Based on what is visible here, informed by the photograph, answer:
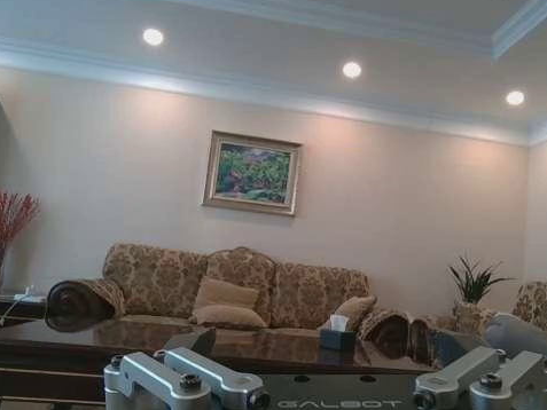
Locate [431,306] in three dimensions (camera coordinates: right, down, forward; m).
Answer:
(1.356, 0.870, 3.720)

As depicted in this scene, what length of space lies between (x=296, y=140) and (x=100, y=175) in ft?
5.501

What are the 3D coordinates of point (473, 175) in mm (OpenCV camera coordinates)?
(1873, -275, 4119)

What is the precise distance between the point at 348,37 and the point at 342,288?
1.860 metres

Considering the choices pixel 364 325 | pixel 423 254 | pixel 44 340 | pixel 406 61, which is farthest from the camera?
pixel 423 254

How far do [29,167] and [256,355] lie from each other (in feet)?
9.732

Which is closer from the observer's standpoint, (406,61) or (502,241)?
(406,61)

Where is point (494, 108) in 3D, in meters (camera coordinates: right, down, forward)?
(2.005, -0.879, 3.988)

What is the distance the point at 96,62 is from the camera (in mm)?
3956

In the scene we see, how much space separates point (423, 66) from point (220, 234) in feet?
6.896

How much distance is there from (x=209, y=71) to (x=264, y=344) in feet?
8.985

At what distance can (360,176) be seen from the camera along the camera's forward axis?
13.165ft

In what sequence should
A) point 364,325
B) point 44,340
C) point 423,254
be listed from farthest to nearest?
point 423,254, point 364,325, point 44,340

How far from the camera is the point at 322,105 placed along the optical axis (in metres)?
4.092

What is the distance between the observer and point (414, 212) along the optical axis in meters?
3.999

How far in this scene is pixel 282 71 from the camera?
3.836 meters

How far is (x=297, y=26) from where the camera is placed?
3141 mm

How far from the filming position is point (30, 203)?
3.665m

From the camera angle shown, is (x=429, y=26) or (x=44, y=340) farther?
(x=429, y=26)

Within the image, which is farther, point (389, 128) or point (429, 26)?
point (389, 128)

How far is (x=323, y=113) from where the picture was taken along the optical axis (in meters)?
4.083

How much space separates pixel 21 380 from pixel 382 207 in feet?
10.203

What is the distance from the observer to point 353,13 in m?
3.108
